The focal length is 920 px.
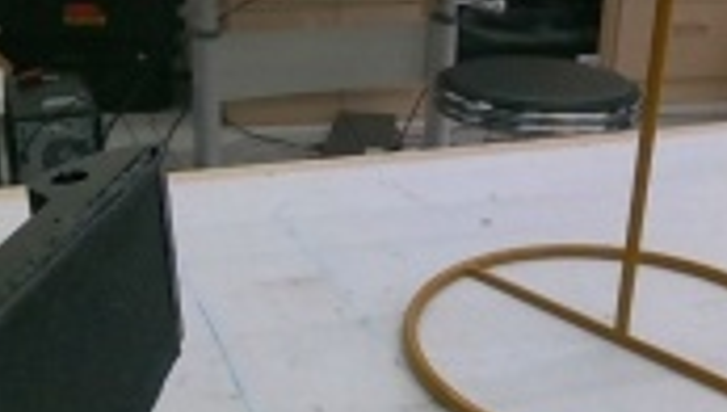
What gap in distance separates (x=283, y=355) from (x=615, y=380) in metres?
0.115

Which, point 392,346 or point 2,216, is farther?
point 2,216

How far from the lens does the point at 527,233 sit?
0.431m

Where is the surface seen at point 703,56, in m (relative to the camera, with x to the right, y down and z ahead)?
(1.248, -0.545, 3.220)

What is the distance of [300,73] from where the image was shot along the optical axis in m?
1.983

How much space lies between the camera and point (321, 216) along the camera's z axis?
17.48 inches

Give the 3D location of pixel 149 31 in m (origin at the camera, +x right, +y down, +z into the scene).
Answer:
(-0.644, -0.532, 2.813)

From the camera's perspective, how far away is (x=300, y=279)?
0.382 meters

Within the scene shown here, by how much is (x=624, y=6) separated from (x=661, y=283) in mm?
2800

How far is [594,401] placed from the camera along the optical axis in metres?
0.298

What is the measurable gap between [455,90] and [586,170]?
83.8 centimetres

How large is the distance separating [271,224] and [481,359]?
0.147 m

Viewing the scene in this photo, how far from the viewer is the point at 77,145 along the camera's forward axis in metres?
1.715

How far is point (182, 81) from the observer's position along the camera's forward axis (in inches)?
114.23

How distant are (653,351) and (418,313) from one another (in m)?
0.088

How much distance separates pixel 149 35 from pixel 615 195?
2.515 m

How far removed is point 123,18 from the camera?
279.5 cm

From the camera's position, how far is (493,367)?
31.8 centimetres

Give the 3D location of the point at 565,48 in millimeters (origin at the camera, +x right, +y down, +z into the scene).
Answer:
(680, -530, 2998)
